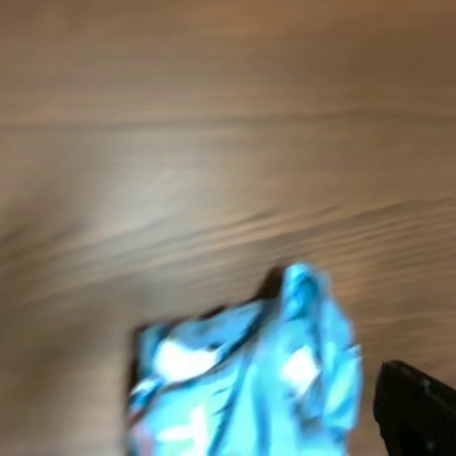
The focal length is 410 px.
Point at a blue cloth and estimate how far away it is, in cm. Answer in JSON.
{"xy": [247, 390], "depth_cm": 30.8}
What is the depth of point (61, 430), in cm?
35.4
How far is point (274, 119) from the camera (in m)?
0.41
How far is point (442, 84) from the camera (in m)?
0.46
